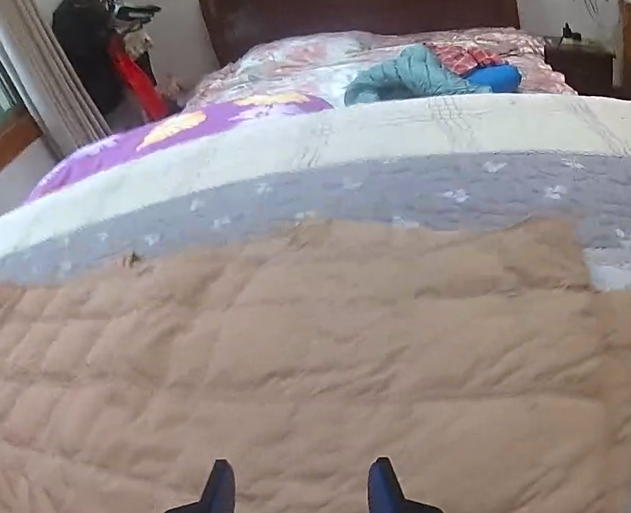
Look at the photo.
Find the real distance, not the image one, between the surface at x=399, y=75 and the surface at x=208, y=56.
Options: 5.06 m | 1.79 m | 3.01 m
1.79 m
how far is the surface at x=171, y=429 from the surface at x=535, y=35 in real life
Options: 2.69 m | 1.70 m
2.69 m
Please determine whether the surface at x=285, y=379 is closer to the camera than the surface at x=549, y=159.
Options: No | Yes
Yes
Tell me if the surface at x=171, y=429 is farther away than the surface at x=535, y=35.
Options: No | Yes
No
